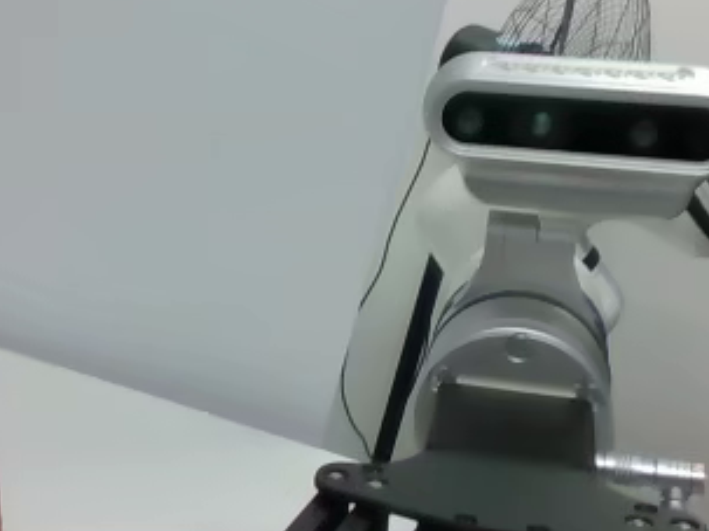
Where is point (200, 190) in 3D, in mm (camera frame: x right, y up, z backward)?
(-92, 45, -845)

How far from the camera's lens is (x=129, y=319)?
0.86m

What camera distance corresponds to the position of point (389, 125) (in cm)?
83.2

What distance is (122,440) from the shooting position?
0.74 m

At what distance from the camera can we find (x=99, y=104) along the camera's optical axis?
0.84 m

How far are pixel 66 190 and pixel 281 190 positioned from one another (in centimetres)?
13.2

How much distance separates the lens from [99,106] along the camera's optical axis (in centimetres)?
84.1

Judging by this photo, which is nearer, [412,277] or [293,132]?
[293,132]

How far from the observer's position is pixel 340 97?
2.726 feet

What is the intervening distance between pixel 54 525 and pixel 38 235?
0.954 feet

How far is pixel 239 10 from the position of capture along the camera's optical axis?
82.5cm

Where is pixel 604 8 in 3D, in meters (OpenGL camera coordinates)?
(0.353, 0.368, -2.084)

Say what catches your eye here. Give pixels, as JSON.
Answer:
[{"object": "wire fan", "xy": [586, 15]}]

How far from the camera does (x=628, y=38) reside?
6.843ft

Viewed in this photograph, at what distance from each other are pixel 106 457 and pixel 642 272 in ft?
4.89

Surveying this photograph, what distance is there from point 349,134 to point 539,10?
4.350 feet

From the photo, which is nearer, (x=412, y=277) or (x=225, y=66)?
(x=225, y=66)

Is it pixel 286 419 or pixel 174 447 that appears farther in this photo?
pixel 286 419
